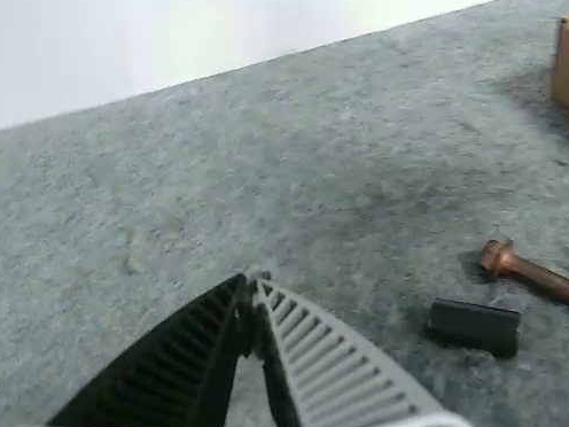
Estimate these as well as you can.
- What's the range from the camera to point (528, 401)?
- Depth: 19.3 centimetres.
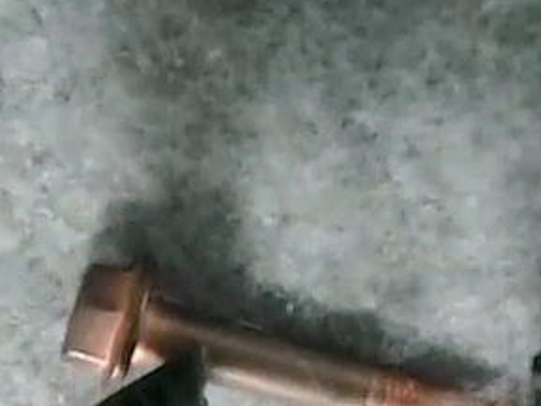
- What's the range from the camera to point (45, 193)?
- Depth: 11.2 centimetres.
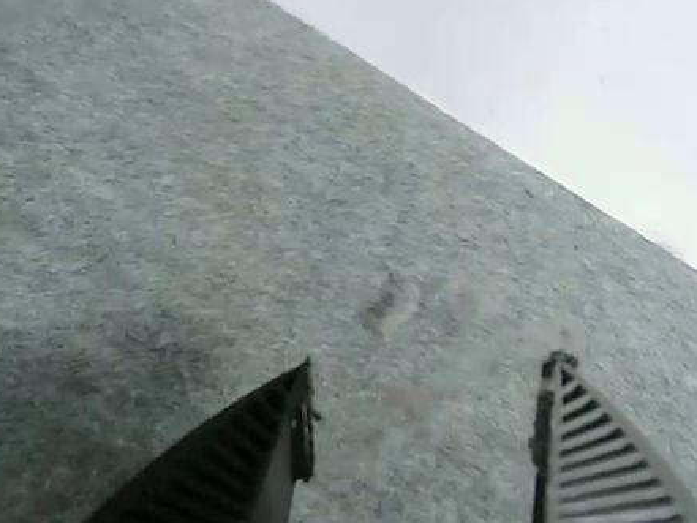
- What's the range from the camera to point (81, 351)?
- Depth: 23.3 centimetres.
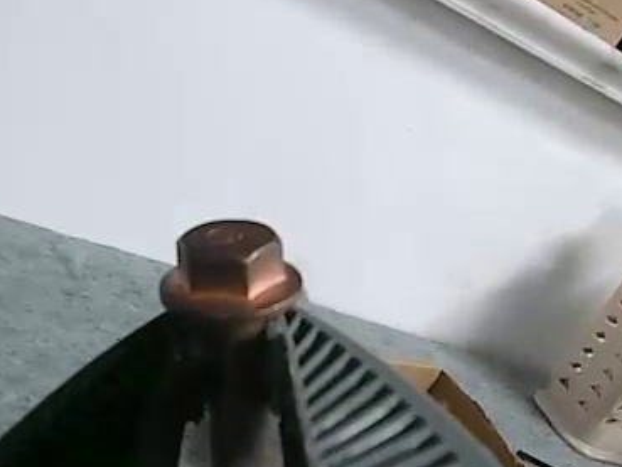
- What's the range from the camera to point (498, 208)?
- Depth: 60.9 centimetres.
